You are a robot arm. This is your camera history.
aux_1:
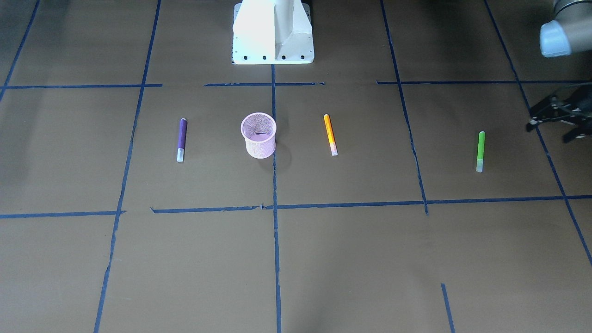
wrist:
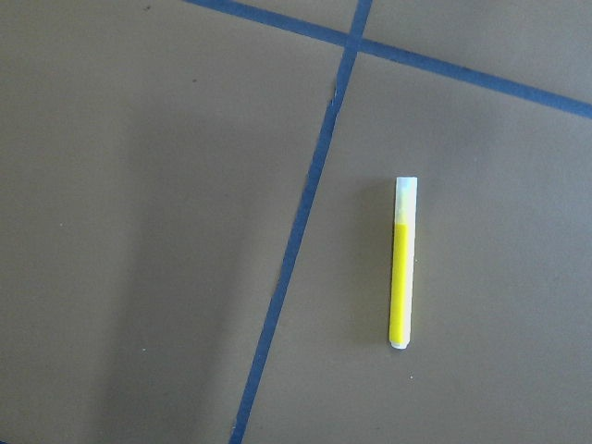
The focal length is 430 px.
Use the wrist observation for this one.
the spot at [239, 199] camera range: 34 centimeters.
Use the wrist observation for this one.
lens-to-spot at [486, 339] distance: 34 centimeters.
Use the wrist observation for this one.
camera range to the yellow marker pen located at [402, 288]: 33 centimeters.
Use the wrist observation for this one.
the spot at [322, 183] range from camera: 33 centimeters.
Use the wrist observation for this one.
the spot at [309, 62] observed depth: 33 centimeters.
